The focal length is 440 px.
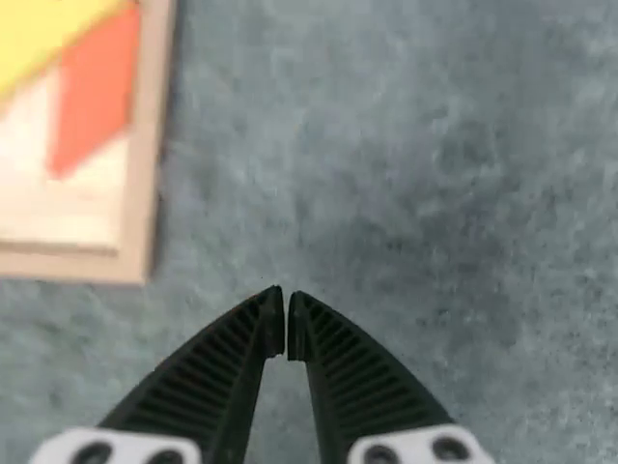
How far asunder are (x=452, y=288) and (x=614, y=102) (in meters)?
0.112

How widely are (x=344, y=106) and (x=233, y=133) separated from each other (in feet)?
0.158

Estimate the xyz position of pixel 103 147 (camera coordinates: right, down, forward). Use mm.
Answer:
(-79, -32, 174)

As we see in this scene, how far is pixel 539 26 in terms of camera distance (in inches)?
7.57

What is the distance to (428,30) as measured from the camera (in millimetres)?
187

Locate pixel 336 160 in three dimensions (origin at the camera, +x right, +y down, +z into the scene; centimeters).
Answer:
(1.4, -2.8, 18.6)

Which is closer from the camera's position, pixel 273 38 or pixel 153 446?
pixel 153 446

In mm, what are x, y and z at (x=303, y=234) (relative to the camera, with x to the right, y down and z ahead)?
(0, 3, 185)

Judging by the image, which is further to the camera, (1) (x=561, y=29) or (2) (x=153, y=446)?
(1) (x=561, y=29)

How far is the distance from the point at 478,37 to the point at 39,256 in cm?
20.3

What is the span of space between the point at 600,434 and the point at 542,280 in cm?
7.8

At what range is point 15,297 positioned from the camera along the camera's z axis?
6.89 inches

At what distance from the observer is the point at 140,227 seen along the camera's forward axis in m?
0.175

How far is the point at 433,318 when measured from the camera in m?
0.192

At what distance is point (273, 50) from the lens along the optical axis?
18.2 centimetres

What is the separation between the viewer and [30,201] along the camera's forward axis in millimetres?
171

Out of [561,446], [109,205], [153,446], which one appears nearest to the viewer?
[153,446]

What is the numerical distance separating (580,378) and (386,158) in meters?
0.134

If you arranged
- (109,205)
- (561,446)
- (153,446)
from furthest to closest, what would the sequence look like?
(561,446) → (109,205) → (153,446)

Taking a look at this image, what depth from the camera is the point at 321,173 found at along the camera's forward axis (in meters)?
0.185

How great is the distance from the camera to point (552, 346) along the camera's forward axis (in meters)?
0.198

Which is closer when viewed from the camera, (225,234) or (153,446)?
(153,446)

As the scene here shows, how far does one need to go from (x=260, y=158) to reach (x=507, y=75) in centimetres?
11.3
